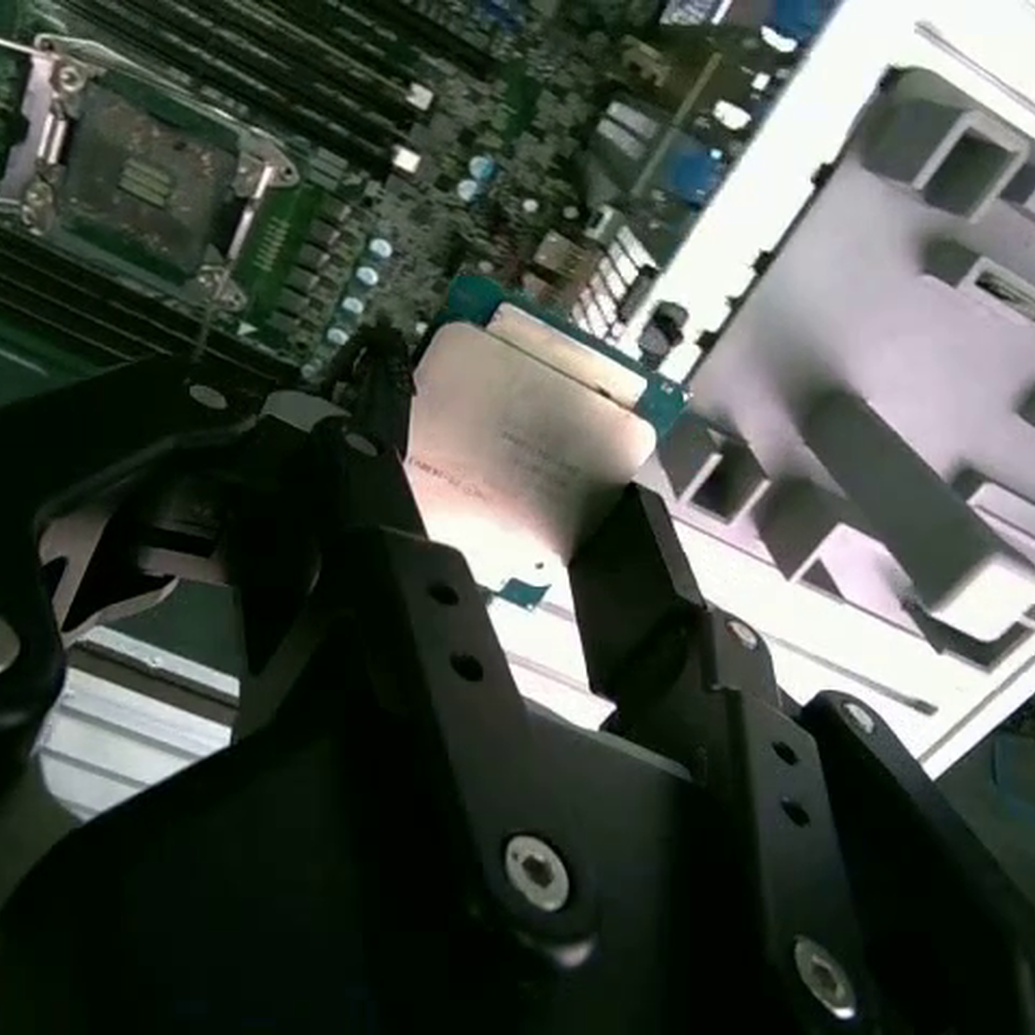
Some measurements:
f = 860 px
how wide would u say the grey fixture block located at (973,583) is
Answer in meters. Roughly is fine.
0.03
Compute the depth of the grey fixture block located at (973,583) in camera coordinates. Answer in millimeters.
269
